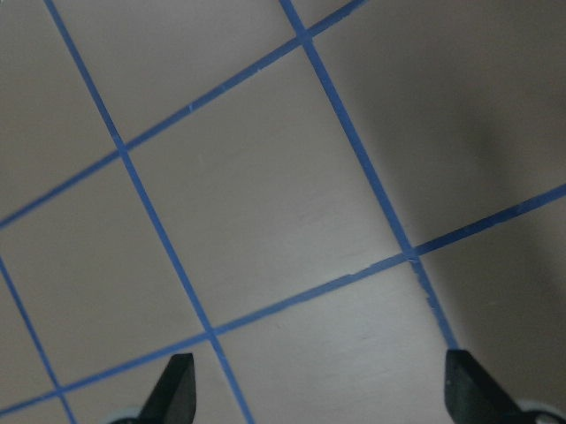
Relative to the camera, is point [163, 358] nearer than point [396, 93]? Answer yes or no.
No
If I'm looking through this camera, how far away is point [244, 121]? Roughly is fine.
Estimated at 43cm.
I need the actual distance from point [248, 405] to point [88, 28], not the on-screen one. Roughly is fine.
I'd say 47cm.
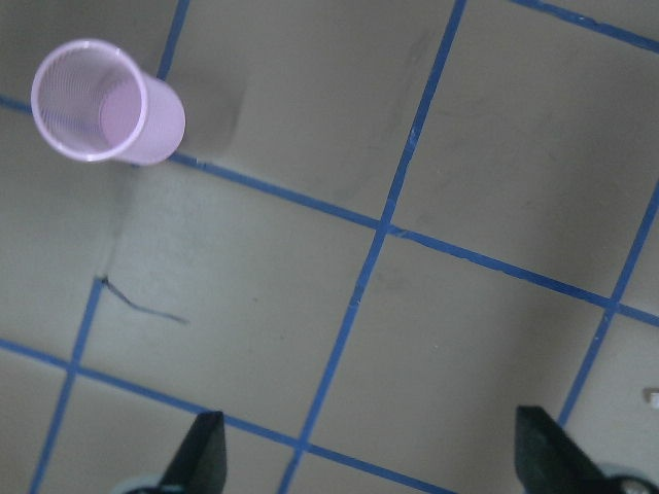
Relative to the camera, is point [526, 425] nearer than point [456, 280]? Answer yes or no.
Yes
If I'm looking through this camera, how far away is point [296, 457]? Roughly is fine.
Estimated at 49cm.
I need the actual distance from point [296, 457] to point [456, 280], not the on-screen one. Roughly is fine.
I'd say 24cm.
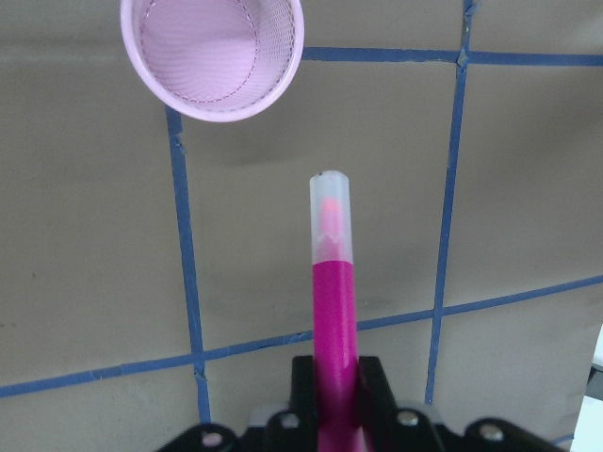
Relative to the camera, is point [513, 90] nearer than point [277, 115]? Answer yes or no.
No
If I'm looking through this camera, how far away is point [39, 189]? Roughly is fine.
Estimated at 30cm.
I need the actual distance from point [443, 137] to point [244, 273], not the on-screen one. Roughly is fine.
I'd say 21cm.
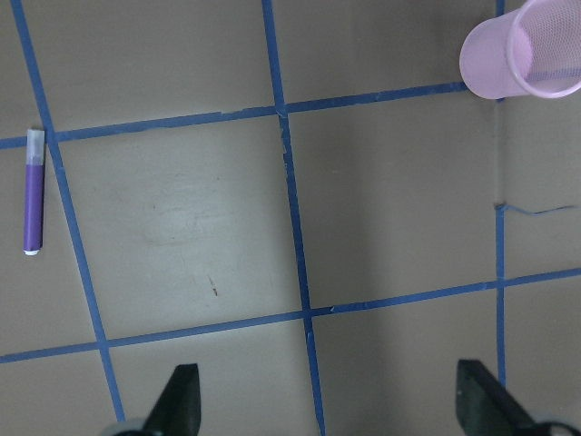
If I'm looking through this camera, how far away is point [400, 198]? Roughly is fine.
Estimated at 48cm.
I need the actual distance from point [420, 67] to point [296, 381], not the on-screen one. Roughly is fine.
I'd say 39cm.
